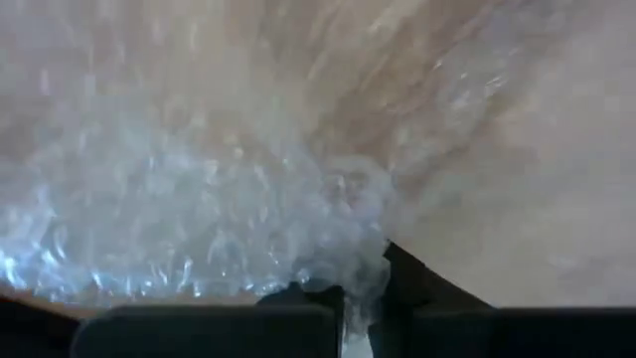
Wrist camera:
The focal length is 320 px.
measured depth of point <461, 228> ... 13 cm
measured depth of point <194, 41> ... 9 cm
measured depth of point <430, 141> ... 11 cm
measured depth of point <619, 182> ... 13 cm
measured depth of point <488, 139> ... 11 cm
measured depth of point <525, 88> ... 10 cm
